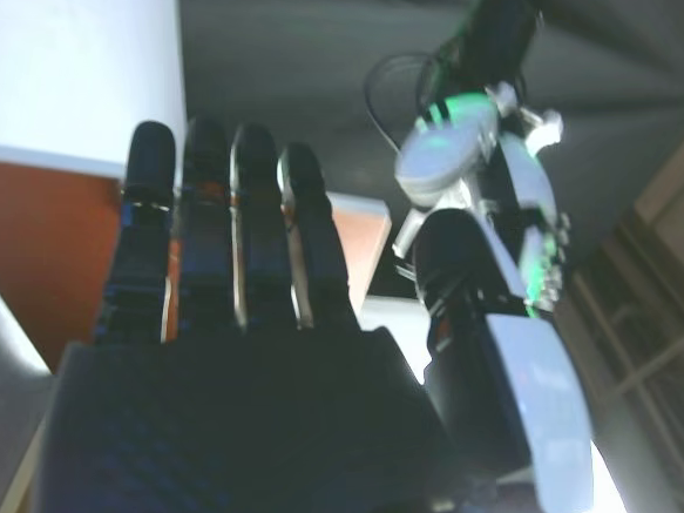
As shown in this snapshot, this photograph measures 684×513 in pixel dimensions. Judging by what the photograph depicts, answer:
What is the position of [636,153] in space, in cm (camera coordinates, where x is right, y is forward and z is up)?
(61.0, 75.3, 21.6)

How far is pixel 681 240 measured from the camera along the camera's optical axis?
5.287ft

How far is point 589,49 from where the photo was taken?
0.621 m

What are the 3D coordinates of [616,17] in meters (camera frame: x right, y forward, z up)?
(0.447, 0.596, 0.392)

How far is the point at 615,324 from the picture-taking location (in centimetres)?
185.7

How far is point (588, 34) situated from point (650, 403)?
1761mm

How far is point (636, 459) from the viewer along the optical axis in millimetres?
1546

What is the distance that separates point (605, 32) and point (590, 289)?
183.5 cm

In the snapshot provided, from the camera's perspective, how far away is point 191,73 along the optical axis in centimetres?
59.6

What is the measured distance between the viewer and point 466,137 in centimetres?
17.7

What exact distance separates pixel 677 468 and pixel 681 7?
5.784 ft

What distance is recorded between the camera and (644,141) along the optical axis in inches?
29.09

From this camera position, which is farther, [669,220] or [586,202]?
[669,220]

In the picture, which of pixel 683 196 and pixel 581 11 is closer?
pixel 581 11

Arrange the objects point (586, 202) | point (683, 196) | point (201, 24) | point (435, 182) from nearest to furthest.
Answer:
point (435, 182), point (201, 24), point (586, 202), point (683, 196)

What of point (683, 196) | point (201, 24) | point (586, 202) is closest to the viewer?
point (201, 24)

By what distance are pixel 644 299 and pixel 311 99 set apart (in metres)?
1.959

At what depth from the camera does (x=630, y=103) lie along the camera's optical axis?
68.8 cm

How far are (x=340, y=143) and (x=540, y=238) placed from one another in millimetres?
544

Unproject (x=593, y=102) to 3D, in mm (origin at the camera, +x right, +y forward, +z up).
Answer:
(460, 677, 283)

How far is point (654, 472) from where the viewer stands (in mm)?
1469

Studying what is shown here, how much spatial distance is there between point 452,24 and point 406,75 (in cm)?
10.0

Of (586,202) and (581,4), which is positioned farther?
(586,202)
